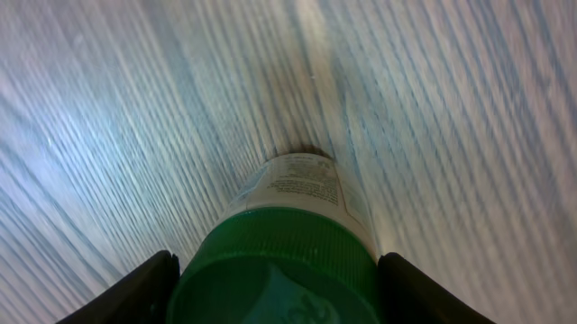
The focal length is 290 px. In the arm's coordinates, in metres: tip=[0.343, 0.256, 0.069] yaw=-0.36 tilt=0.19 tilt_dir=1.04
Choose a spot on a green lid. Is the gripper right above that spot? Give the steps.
Green lid: pixel (281, 269)
Where the gripper would land: (285, 267)
Gap right in the image ≈ -0.002 m
Gap up in the image ≈ 0.015 m
Image right, in the arm's axes = (cos(yaw), sin(yaw)) = (cos(-0.36), sin(-0.36)) = (0.936, -0.352)
Image up, in the arm's axes = (-sin(yaw), cos(yaw)) = (0.352, 0.936)
Move = gap right · image right + gap up · image up = -0.002 · (0.936, -0.352) + 0.015 · (0.352, 0.936) = (0.003, 0.015) m
New position = tip + move = (0.343, 0.256) + (0.003, 0.015) = (0.346, 0.271) m
Length of the move = √(0.003² + 0.015²) = 0.015 m
Lined up (within 0.02 m)? 0.015 < 0.02, so yes
